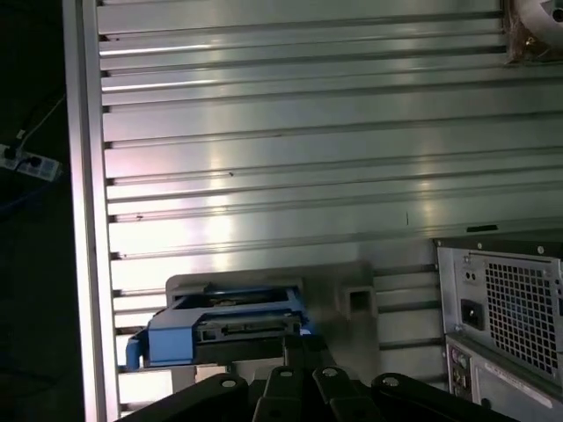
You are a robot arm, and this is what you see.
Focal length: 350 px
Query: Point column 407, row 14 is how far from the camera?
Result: 38.6 centimetres
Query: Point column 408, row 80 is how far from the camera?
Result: 38.4 centimetres
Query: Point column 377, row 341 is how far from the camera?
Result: 36.8 centimetres
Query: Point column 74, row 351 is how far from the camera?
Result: 116.2 centimetres
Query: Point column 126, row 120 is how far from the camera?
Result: 37.6 centimetres
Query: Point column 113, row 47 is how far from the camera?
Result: 38.0 centimetres
